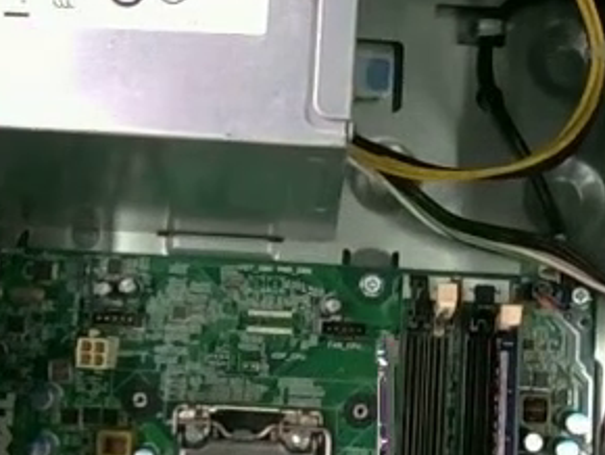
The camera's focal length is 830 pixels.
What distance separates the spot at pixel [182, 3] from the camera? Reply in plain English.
Depth: 15.1 cm.
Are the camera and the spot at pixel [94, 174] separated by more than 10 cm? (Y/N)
Y
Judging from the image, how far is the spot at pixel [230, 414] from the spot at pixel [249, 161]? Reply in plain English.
About 13.8 cm.
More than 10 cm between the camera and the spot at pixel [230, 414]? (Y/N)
Y
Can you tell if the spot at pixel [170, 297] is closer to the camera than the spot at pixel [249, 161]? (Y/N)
N
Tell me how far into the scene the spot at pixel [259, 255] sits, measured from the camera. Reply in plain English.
That's 29.2 cm.
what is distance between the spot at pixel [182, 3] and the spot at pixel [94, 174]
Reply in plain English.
Roughly 5.4 cm in a straight line.
